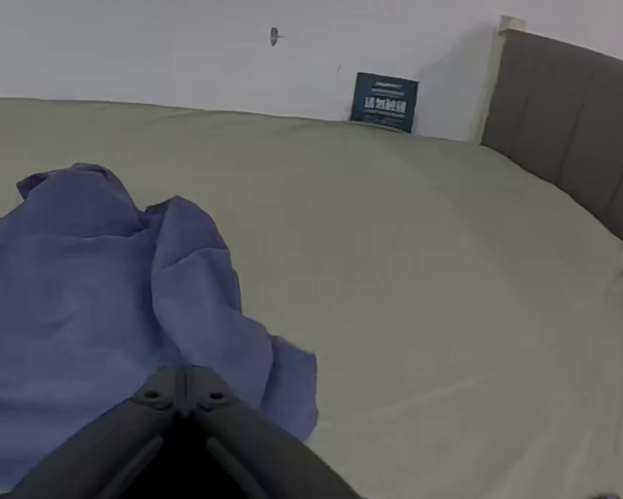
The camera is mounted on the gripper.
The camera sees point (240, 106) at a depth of 97 cm.
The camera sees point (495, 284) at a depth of 48 cm.
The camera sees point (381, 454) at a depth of 28 cm.
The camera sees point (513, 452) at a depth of 30 cm.
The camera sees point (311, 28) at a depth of 90 cm.
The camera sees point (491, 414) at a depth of 33 cm.
